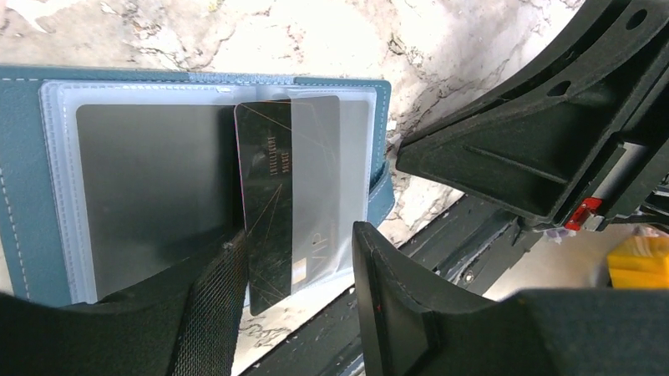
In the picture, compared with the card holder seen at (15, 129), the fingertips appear lower.
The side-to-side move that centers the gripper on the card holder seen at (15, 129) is 8.2 centimetres to the left.
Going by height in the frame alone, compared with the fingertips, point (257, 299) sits lower.
